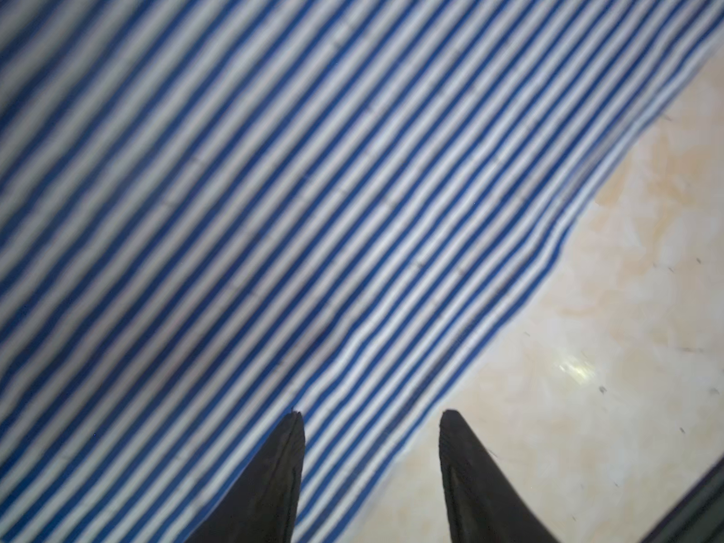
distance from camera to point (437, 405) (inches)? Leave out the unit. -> 6
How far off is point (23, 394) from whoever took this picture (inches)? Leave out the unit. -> 5
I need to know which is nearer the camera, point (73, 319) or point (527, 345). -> point (73, 319)
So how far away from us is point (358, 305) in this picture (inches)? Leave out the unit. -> 5
